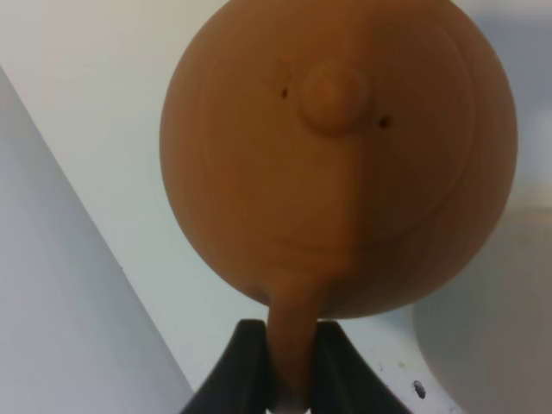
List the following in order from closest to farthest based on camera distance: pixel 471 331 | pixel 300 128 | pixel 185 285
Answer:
pixel 300 128 → pixel 471 331 → pixel 185 285

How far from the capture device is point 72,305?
40.1 cm

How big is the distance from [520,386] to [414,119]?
170mm

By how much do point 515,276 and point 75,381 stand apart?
333 millimetres

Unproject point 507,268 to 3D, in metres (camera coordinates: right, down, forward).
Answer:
(0.089, 0.025, 0.201)

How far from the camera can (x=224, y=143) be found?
0.319ft

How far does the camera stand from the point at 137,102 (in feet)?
1.026

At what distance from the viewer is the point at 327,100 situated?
90mm

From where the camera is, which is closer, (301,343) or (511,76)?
(301,343)

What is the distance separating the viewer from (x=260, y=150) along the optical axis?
0.095 metres

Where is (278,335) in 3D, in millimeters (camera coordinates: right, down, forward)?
(1, 25, 99)

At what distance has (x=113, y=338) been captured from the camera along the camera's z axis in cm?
40.8

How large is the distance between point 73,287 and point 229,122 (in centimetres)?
34.6

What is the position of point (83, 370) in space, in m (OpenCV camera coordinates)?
(-0.144, 0.128, 0.403)

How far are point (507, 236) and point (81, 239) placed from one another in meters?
0.315

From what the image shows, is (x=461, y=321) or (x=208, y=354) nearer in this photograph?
(x=461, y=321)

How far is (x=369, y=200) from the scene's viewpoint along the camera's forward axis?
95 mm

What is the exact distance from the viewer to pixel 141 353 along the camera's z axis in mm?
411

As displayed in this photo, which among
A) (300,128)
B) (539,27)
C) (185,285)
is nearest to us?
(300,128)

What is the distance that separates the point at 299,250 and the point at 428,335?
0.170m

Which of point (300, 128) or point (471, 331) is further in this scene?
point (471, 331)

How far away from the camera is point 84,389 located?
0.404 meters

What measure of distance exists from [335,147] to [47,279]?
35.9 cm
